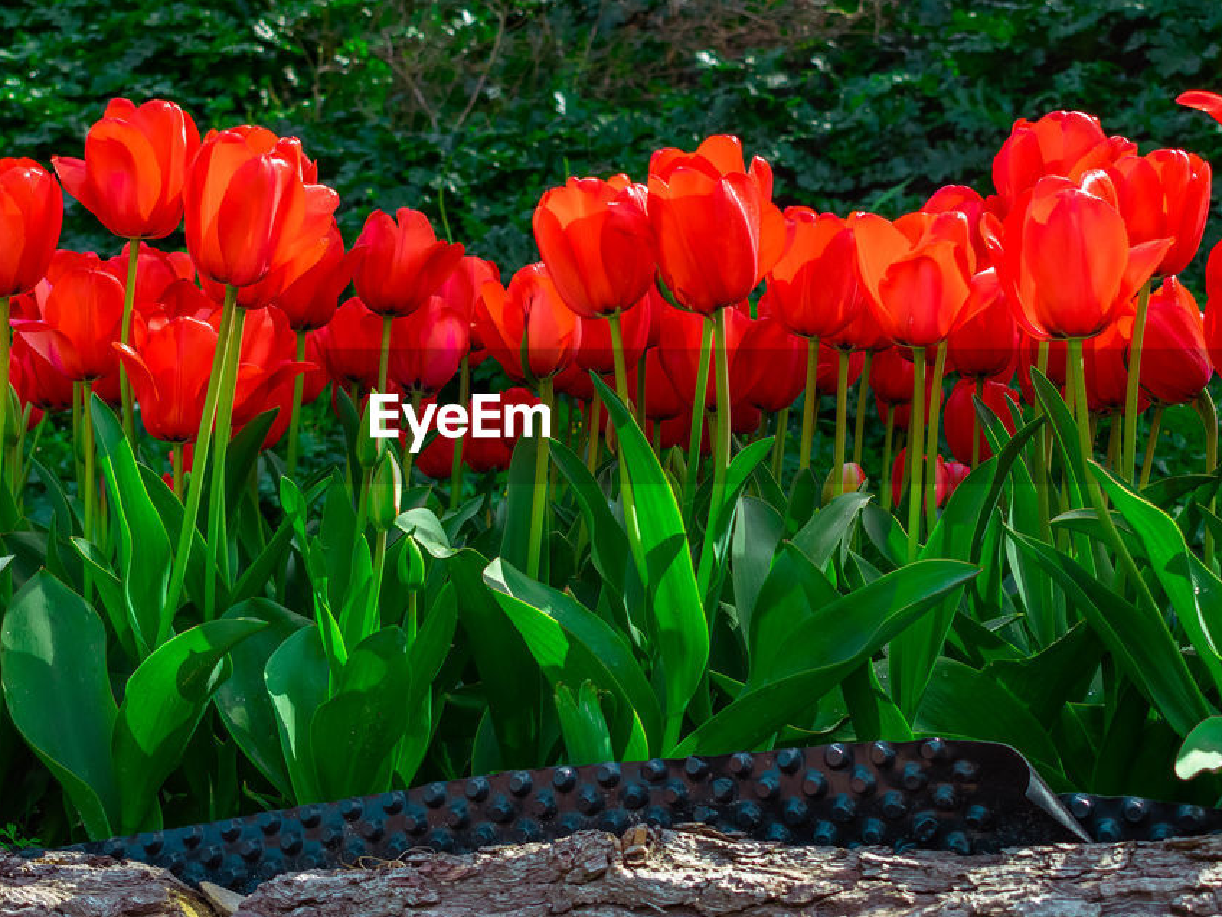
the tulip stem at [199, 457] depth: 1210 mm.
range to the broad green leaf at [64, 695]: 1178 mm.
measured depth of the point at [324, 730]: 1151 mm.
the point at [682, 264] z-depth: 1161 mm.
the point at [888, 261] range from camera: 1198 mm.
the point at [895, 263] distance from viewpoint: 1186 mm.
